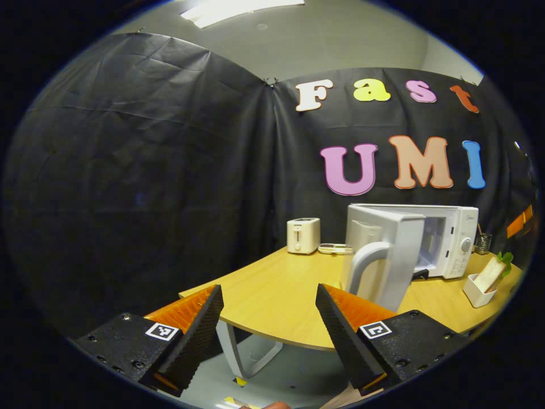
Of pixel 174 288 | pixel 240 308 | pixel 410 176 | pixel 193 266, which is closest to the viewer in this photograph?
pixel 240 308

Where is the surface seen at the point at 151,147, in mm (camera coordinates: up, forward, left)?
(218, 478, 397)

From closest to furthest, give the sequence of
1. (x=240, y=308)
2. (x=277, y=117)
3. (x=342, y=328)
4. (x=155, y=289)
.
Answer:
(x=342, y=328) < (x=240, y=308) < (x=155, y=289) < (x=277, y=117)

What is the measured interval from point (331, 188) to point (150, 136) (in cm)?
86.4

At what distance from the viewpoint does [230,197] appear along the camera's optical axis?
30.65 inches

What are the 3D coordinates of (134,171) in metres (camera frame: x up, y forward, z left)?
(0.120, 0.435, 0.424)

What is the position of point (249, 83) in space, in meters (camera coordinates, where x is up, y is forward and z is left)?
(0.872, 0.909, 0.137)

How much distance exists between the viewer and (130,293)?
37.8 cm

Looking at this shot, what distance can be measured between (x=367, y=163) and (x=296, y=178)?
41.2 centimetres

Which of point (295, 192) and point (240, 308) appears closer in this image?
point (240, 308)

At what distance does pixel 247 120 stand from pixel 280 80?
2.280 ft

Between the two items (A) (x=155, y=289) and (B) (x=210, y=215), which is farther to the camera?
(B) (x=210, y=215)

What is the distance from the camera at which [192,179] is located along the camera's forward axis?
61.9cm

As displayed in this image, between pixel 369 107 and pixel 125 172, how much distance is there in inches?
46.45

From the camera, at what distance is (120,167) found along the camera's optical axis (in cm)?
39.3

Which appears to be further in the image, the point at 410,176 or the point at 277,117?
the point at 277,117

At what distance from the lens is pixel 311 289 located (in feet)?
1.366

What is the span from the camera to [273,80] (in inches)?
45.59

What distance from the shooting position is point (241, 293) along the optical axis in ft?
1.310

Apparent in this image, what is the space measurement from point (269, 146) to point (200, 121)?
47.6cm

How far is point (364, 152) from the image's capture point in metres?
0.814

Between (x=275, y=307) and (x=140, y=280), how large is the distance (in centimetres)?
43.8

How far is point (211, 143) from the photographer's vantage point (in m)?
0.692
